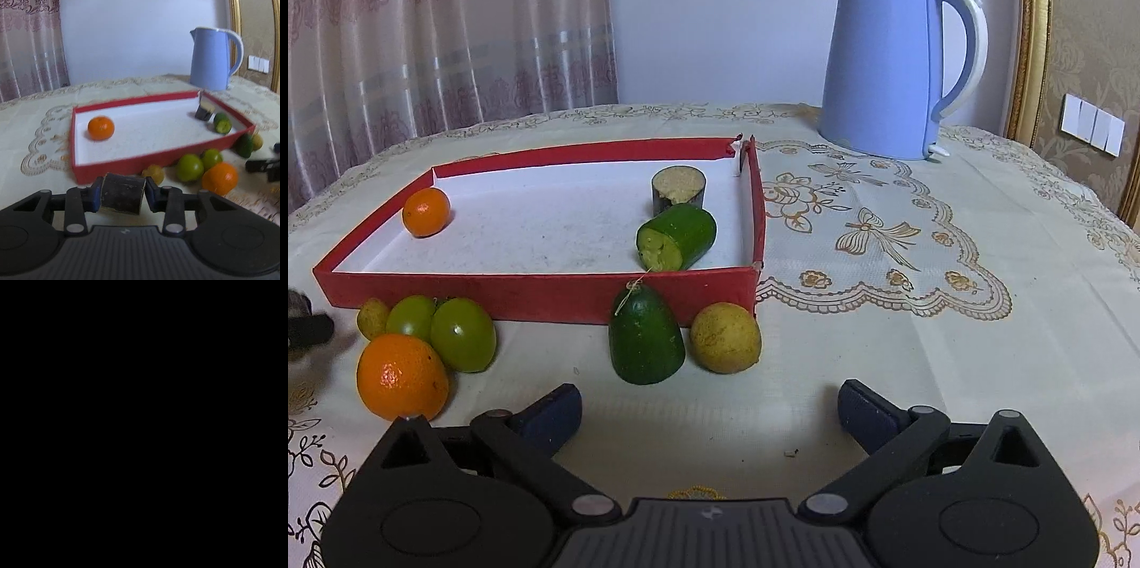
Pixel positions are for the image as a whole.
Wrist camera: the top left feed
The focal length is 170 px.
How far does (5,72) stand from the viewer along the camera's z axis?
0.666m

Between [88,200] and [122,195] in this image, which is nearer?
[88,200]

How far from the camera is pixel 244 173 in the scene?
20.7 cm

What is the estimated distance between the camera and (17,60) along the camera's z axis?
0.701 metres

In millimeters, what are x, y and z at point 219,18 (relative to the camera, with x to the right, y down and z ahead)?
(552, -799, 811)

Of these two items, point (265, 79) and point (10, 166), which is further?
point (265, 79)

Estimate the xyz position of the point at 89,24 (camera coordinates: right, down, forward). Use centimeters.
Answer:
(-34.7, -83.6, 97.9)

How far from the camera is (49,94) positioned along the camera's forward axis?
21.27 inches

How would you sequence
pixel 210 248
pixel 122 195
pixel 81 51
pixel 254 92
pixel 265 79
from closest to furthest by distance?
pixel 210 248
pixel 122 195
pixel 254 92
pixel 265 79
pixel 81 51

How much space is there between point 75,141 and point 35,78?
997 millimetres

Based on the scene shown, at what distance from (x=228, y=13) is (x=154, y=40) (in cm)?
56.6

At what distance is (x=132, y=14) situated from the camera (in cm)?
91.8

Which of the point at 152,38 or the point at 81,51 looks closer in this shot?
the point at 152,38

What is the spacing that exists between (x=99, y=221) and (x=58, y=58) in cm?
134.0

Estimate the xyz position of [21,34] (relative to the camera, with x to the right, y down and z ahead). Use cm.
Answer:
(-68.2, -63.1, 67.0)

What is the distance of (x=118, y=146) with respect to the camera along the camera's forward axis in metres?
0.265

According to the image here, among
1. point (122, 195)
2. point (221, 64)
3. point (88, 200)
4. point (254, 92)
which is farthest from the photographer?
point (254, 92)

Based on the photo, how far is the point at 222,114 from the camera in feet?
0.970

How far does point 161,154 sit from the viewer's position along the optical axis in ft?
0.659

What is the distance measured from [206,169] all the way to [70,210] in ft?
0.564

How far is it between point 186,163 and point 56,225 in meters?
0.160

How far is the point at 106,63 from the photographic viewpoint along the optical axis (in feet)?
3.745

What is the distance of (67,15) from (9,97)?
75.5cm
